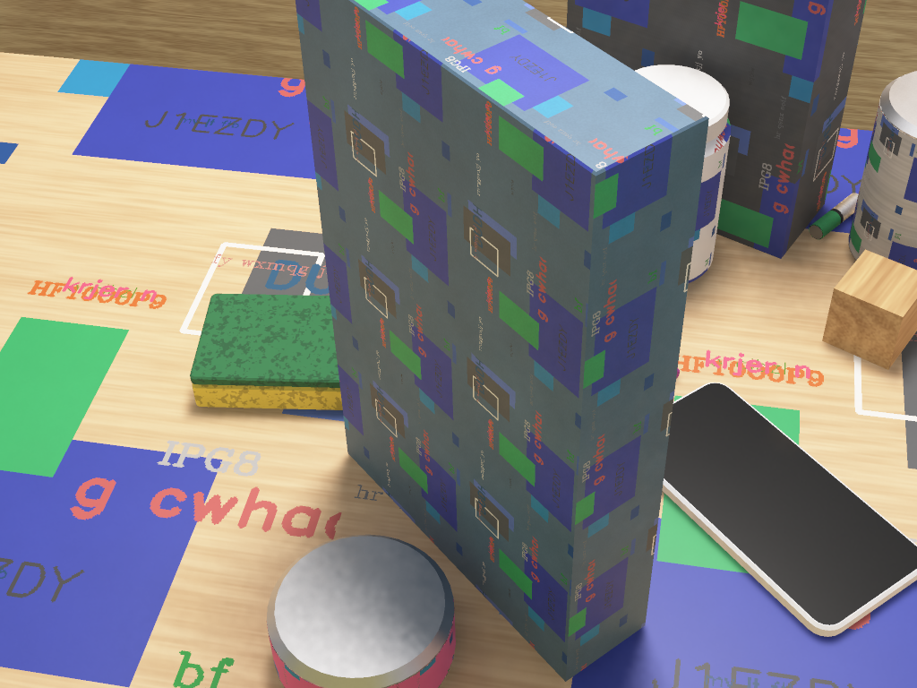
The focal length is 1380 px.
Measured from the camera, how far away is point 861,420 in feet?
2.44

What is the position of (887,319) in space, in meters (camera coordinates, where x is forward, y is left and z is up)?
(0.751, -0.233, 0.013)

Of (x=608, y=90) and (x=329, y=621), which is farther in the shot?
(x=329, y=621)

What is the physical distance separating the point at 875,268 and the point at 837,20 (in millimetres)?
138

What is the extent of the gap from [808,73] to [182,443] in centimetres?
39.3

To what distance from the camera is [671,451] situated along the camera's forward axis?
721mm

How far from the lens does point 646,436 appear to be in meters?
0.55

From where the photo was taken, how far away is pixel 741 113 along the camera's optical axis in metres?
0.79

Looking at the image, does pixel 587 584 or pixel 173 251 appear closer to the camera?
pixel 587 584

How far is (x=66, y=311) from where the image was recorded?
82.1 centimetres

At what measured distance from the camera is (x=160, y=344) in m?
0.80

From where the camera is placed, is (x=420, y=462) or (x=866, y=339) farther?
(x=866, y=339)

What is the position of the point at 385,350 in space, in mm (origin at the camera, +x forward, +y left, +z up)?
(631, 33, -3)

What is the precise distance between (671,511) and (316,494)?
0.18 m

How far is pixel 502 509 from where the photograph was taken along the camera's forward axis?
1.979ft

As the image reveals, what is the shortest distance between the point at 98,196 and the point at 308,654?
0.41 m

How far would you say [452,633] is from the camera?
62.5 centimetres

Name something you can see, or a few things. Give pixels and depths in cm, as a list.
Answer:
- sponge (267,353): 75.6 cm
- box (507,294): 51.3 cm
